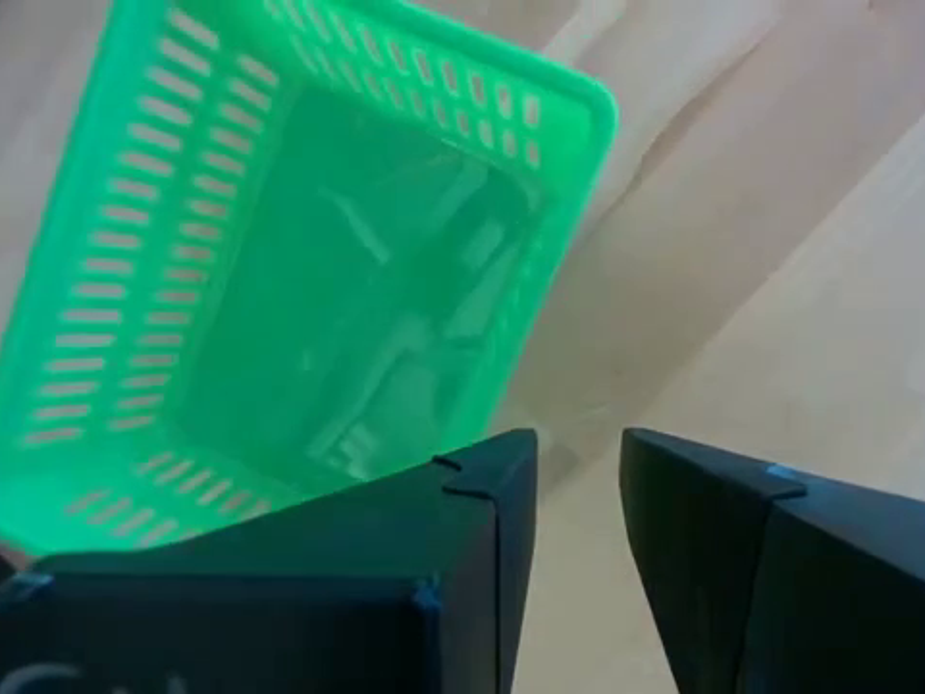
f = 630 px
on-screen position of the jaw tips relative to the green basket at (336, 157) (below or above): below
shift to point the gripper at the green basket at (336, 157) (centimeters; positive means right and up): [-7, +5]
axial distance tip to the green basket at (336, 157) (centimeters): 10
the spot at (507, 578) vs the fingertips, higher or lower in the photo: lower
